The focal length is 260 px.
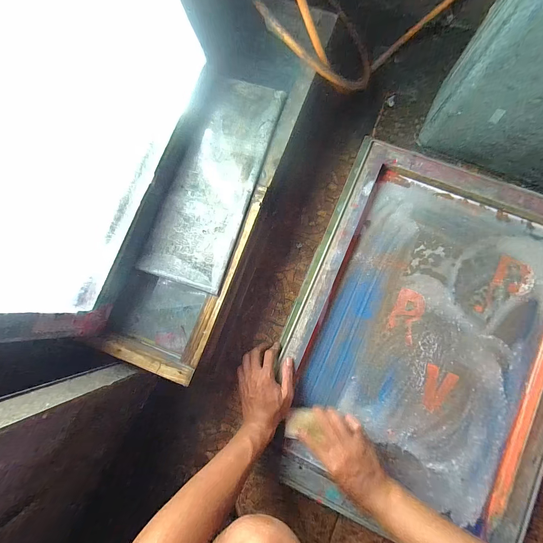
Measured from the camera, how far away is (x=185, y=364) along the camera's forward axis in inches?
16.74

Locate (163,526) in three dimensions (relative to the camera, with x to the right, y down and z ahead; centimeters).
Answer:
(-11.2, 26.4, 27.2)

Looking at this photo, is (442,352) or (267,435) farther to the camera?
(442,352)

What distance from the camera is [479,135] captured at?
46.4cm

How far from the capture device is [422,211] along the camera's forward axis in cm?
53.9

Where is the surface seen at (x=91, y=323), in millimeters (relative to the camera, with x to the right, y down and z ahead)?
(-277, 80, 403)

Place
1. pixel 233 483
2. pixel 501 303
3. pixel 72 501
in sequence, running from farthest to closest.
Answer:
pixel 501 303 > pixel 72 501 > pixel 233 483

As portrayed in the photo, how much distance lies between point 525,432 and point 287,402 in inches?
16.83

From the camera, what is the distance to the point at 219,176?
0.457 meters

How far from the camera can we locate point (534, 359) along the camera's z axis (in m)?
0.483

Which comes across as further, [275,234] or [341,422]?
[275,234]

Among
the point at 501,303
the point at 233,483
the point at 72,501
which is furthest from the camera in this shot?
the point at 501,303

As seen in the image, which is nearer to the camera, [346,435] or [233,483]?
[233,483]

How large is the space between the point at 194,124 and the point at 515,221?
0.642m

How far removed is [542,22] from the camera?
11.87 inches

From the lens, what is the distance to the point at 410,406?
49.6 cm

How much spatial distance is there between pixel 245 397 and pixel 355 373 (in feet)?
0.710

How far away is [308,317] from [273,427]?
7.82 inches

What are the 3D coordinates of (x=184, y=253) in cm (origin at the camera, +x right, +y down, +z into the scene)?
(-14.8, -3.1, 44.7)

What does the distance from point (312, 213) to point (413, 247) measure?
0.221 m

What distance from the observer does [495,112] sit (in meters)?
0.417

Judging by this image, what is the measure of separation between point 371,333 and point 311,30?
550mm

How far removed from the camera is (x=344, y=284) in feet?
1.755
